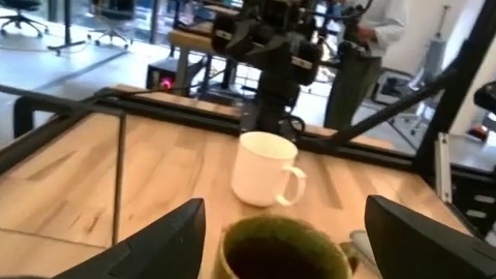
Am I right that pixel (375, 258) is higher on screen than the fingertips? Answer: No.
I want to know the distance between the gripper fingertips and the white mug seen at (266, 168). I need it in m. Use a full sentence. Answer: The white mug seen at (266, 168) is located 0.353 metres from the end effector's fingertips.
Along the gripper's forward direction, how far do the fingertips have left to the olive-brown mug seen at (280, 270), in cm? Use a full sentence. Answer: In the pointing direction, the distance still to close between the jaws and the olive-brown mug seen at (280, 270) is 15.1 centimetres.
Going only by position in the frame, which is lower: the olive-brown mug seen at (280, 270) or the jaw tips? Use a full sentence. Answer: In the frame, the olive-brown mug seen at (280, 270) appears lower than the jaw tips.
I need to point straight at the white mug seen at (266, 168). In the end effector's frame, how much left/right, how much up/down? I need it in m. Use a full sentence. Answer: The sideways and vertical offset from the gripper's axis to the white mug seen at (266, 168) is 0.006 metres right and 0.122 metres down.
